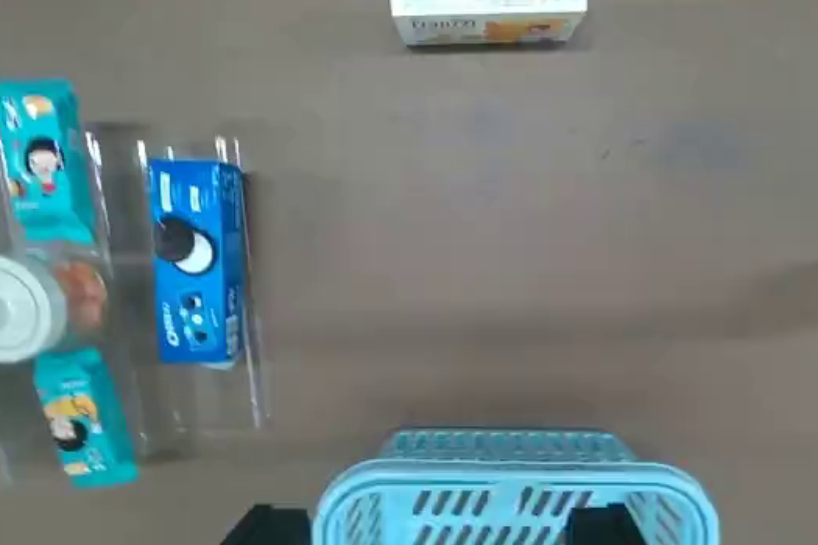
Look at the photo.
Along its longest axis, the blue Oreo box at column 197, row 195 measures 17.4 cm.
